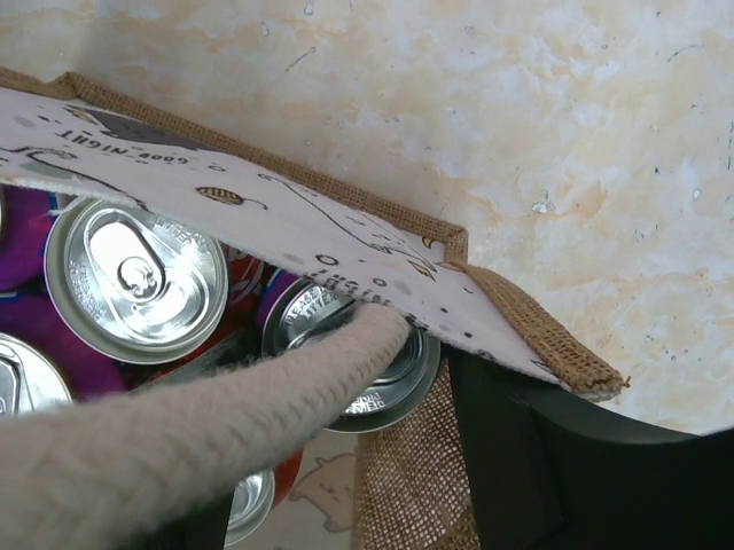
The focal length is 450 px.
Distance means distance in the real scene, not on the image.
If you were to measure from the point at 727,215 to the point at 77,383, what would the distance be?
0.31m

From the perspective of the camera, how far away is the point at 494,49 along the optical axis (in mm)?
222

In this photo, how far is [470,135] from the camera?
0.23m

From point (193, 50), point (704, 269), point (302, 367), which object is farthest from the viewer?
point (704, 269)

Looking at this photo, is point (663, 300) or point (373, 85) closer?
point (373, 85)

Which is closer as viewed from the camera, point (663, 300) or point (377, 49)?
point (377, 49)

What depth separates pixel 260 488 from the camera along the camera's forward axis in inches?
5.66

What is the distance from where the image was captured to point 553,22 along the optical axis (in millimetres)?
220

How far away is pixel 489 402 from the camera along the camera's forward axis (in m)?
0.11

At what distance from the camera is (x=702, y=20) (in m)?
0.22

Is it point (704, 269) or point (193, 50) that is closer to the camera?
point (193, 50)

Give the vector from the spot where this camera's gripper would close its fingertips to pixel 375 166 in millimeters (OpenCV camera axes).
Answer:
(8, -79, 86)

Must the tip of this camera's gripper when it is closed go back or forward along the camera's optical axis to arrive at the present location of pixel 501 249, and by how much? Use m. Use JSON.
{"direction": "forward", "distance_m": 0.096}

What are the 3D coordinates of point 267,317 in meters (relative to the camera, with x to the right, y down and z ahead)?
(-0.030, 0.012, 0.134)

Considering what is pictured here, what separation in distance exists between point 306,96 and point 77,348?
0.16m

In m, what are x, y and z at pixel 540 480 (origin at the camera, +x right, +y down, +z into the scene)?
(0.031, 0.036, 0.078)

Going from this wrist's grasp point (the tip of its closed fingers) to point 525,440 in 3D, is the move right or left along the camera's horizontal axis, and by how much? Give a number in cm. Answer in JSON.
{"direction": "right", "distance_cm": 3.4}

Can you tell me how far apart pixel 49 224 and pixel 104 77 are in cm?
13.0

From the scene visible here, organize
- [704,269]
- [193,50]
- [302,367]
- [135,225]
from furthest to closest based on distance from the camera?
1. [704,269]
2. [193,50]
3. [135,225]
4. [302,367]

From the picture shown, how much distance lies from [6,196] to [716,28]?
30.7 cm

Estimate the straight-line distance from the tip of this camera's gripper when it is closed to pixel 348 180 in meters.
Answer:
0.11

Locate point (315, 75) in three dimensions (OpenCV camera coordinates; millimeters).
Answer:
(-26, -102, 225)

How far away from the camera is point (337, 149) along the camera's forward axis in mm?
233

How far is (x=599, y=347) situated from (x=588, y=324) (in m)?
0.02

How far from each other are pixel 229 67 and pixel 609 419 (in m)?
0.23

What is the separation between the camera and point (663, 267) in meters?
0.25

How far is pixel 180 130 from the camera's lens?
0.23 metres
